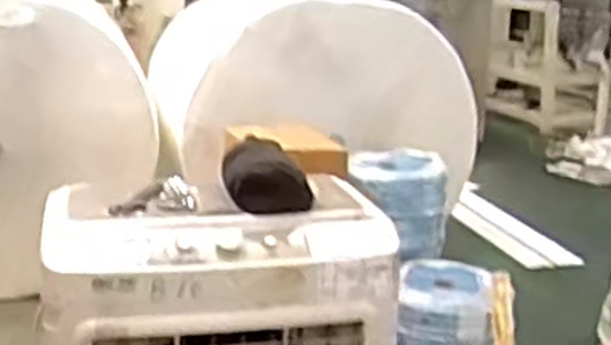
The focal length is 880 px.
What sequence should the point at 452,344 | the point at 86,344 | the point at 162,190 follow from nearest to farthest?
the point at 86,344 → the point at 162,190 → the point at 452,344

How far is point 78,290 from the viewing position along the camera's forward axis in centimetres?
137.3

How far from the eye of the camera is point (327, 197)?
1.536 metres

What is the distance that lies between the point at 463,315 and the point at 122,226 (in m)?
1.648

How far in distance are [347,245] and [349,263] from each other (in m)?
0.031

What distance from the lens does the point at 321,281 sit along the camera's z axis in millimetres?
1436

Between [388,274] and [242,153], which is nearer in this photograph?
[388,274]

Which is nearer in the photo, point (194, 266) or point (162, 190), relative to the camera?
point (194, 266)

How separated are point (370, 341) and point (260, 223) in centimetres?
27.0

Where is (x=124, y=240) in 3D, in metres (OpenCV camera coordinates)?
(-0.298, 0.112, 1.444)

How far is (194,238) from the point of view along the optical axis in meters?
1.449

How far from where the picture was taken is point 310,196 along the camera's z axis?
5.028 feet

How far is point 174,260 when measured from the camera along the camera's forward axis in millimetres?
1403

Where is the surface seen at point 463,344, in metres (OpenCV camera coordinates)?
(0.494, 0.538, 2.786)

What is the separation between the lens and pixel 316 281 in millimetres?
1433

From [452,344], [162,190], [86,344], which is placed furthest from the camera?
[452,344]

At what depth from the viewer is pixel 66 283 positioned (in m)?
1.378

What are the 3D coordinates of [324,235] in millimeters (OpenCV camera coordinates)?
(32, 105, 1474)

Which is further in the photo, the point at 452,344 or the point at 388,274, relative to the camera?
the point at 452,344

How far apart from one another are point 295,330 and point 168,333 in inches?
8.25

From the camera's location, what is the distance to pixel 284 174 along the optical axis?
1.504m

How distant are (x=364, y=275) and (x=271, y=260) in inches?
6.19

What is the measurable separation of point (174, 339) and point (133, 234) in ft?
0.612
